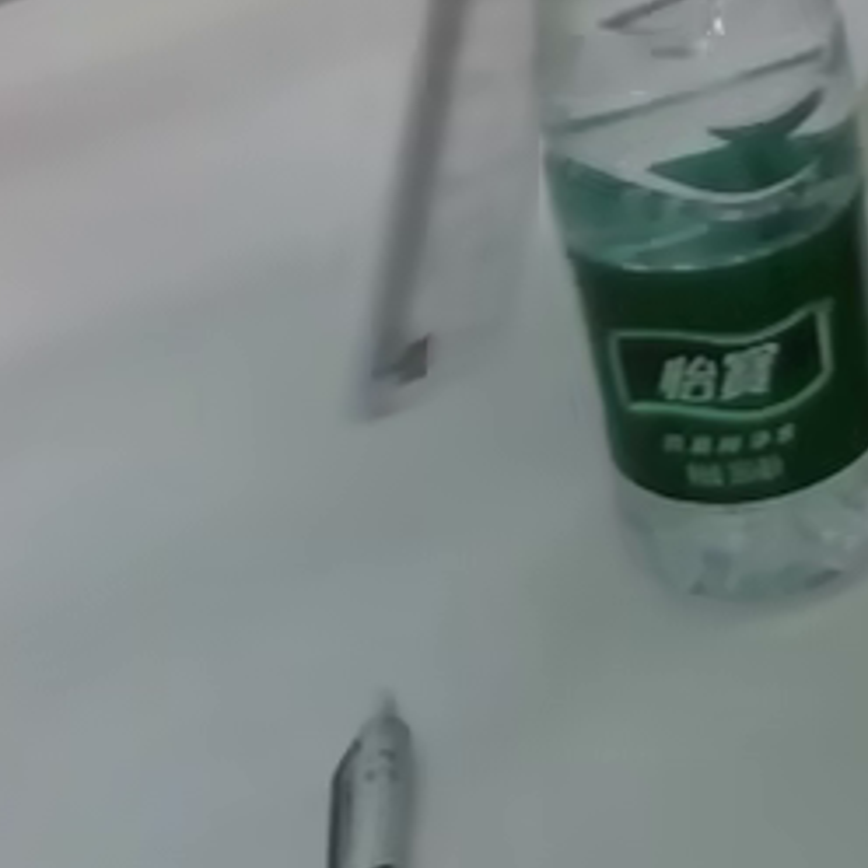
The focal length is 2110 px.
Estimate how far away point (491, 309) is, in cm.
55.8
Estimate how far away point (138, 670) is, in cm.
46.4
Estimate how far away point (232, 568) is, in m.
0.488
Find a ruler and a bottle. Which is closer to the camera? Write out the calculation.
Ruler: at (460, 215), depth ≈ 60.4 cm
Bottle: at (694, 68), depth ≈ 36.7 cm
Compare the depths: 36.7 < 60.4
Closer to the camera: bottle
